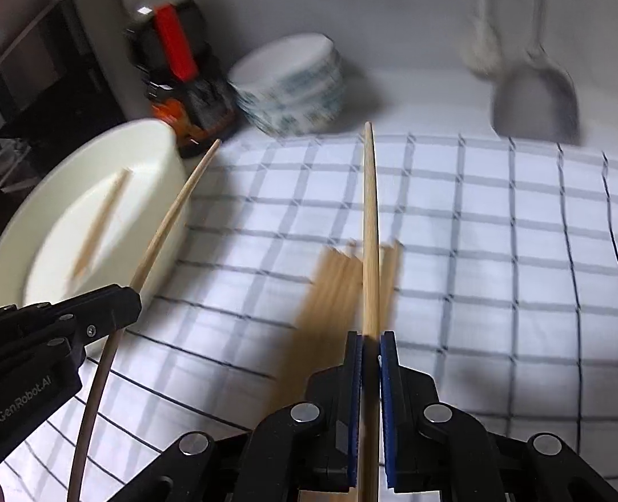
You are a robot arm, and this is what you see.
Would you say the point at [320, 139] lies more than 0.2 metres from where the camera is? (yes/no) Yes.
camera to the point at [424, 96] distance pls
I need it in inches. Maybe 15 inches.
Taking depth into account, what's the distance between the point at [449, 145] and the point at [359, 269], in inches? About 6 inches apart.
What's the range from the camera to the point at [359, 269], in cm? 26 centimetres from the camera.
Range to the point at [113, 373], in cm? The camera is 25 centimetres from the point at [113, 373].
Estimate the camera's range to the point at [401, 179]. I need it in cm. Maybe 30 centimetres.
